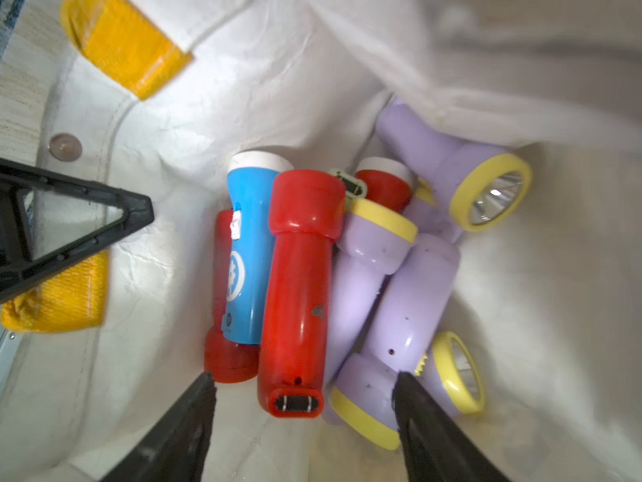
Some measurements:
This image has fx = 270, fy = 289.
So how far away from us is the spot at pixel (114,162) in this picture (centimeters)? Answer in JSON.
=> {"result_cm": 14.2}
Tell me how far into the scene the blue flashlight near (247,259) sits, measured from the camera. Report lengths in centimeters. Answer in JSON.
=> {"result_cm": 16.7}
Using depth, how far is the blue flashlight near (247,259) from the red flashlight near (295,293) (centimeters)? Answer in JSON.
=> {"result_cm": 4.6}
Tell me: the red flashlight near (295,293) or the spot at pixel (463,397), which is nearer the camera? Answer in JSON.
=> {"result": "red flashlight near (295,293)"}
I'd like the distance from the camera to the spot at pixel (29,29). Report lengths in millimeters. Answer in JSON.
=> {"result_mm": 284}
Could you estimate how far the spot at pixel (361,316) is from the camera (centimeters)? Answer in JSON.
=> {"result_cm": 16.6}
